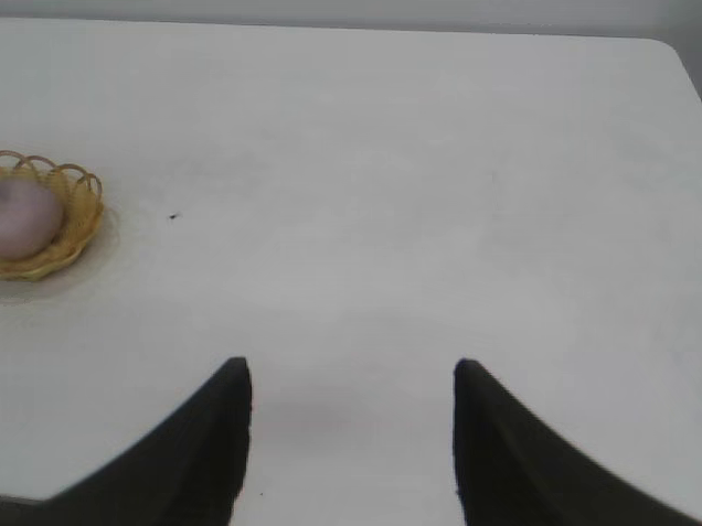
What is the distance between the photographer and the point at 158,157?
0.478 metres

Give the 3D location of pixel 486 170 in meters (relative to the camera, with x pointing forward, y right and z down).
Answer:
(0.478, 0.114, -0.079)

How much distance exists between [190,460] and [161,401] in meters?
0.291

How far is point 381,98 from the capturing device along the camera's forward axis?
1.765ft

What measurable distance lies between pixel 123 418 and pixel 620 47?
591 mm

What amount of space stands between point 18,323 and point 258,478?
0.199 metres

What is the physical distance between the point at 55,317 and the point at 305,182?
8.12 inches

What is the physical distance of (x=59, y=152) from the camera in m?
0.477

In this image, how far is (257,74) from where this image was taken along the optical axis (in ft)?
1.842

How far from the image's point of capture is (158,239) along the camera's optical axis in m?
0.429

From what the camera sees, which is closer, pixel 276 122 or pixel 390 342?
pixel 390 342

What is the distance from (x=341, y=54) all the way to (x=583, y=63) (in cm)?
24.9

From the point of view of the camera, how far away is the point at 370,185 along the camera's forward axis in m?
0.464

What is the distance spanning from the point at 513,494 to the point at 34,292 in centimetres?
39.9

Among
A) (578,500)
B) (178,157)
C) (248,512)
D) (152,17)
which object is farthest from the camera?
(152,17)

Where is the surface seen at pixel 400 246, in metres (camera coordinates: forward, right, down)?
(0.427, 0.037, -0.013)

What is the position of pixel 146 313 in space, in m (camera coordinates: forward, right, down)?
(0.390, -0.139, 0.035)

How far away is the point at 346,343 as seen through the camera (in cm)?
37.6

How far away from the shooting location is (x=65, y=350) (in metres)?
0.373

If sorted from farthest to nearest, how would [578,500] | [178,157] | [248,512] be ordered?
1. [178,157]
2. [248,512]
3. [578,500]

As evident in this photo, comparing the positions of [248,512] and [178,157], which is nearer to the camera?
[248,512]

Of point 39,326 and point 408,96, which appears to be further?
point 408,96

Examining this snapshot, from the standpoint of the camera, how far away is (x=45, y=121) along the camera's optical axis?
0.507 meters
